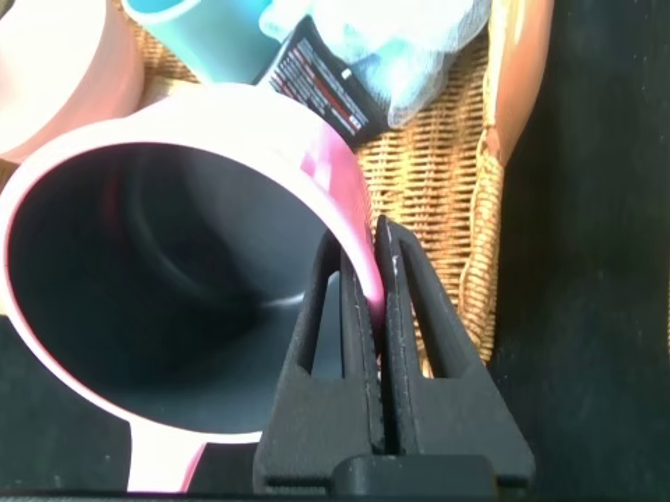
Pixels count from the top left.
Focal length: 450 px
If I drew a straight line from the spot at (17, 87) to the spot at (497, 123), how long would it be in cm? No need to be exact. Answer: around 37 centimetres
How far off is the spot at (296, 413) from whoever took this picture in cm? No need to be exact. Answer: around 6 centimetres
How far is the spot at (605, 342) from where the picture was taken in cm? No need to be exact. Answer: around 20 centimetres
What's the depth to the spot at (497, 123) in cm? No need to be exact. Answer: around 19 centimetres
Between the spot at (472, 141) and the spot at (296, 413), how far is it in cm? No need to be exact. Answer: around 22 centimetres
